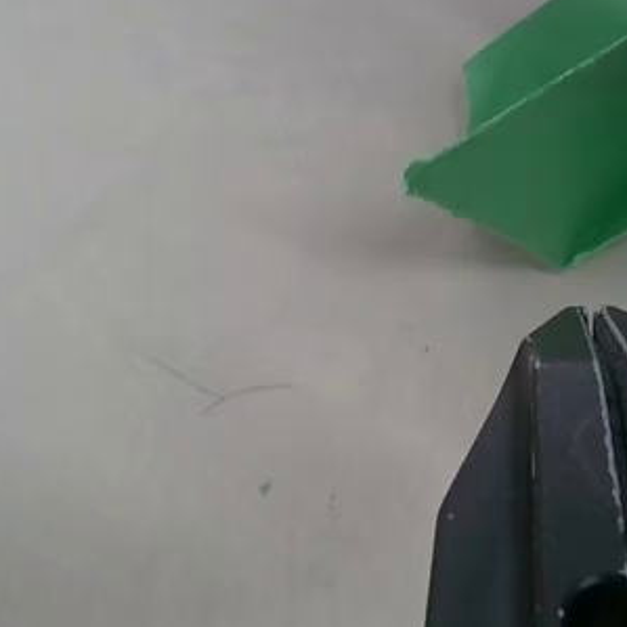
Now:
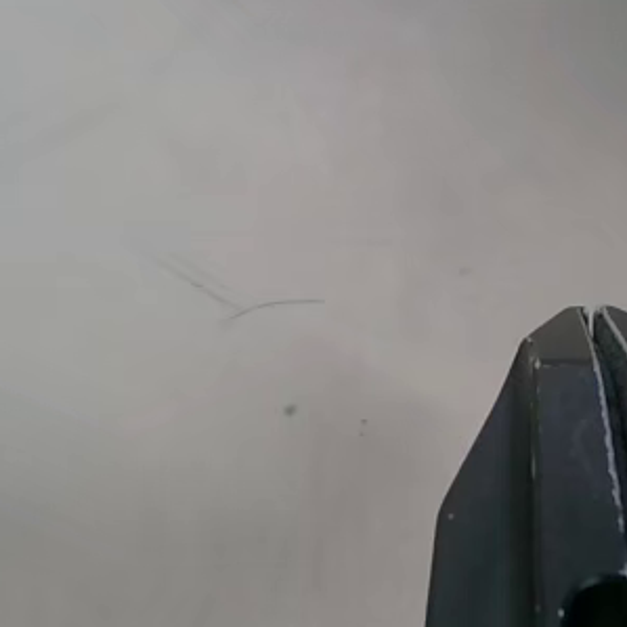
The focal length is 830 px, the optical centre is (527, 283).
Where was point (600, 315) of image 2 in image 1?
on the gripper
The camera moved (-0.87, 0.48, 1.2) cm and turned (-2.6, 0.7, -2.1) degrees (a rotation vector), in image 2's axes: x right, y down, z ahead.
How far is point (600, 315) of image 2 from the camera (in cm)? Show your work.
Same point in image 1: it moves with the camera, so can't triangulate
Depth ≈ 8.4 cm
